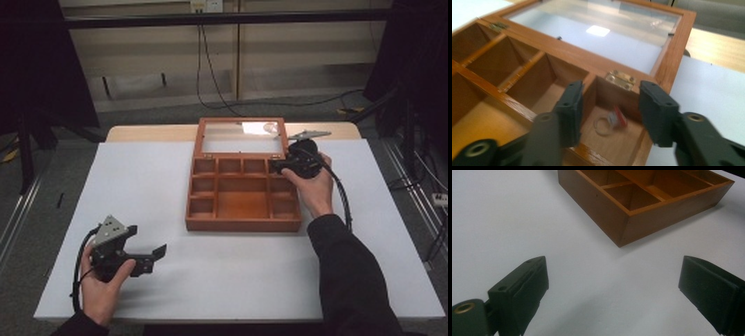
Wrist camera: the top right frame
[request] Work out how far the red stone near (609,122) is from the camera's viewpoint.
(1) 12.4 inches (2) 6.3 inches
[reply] 2
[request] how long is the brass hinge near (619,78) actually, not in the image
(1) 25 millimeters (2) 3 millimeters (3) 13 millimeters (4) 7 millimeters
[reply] 1
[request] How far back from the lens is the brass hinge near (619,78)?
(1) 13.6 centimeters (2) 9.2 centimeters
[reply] 1
